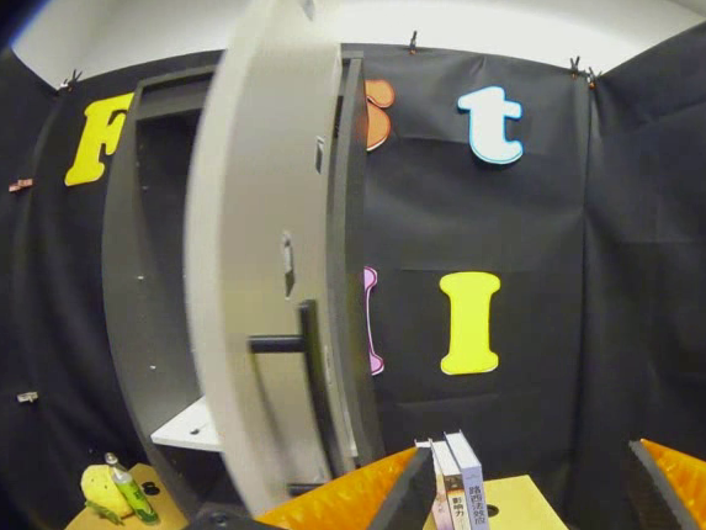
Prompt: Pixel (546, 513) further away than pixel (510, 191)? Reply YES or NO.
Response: NO

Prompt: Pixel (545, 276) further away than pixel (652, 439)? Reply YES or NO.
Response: YES

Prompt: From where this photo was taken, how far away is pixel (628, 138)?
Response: 82.0 cm

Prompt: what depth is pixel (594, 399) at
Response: 89.1 cm

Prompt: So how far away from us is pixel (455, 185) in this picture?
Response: 100.7 cm

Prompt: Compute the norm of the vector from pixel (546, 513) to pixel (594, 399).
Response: 42.7 cm

